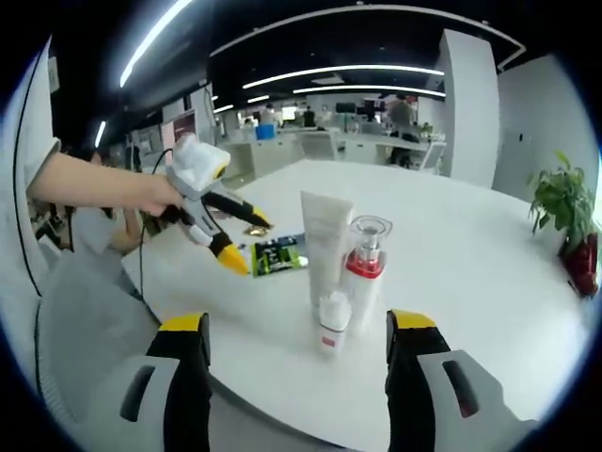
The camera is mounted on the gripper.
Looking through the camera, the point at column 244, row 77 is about three hundred eighty-two centimetres away.
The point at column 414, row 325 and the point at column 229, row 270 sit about thirty-seven centimetres from each other.
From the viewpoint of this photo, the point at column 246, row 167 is three hundred sixty-three centimetres away.
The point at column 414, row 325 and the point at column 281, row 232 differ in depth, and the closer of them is the point at column 414, row 325.
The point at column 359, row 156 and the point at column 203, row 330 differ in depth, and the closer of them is the point at column 203, row 330.
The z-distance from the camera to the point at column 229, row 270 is thirty-nine centimetres.
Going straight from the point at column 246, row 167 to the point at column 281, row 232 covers three hundred forty-six centimetres.
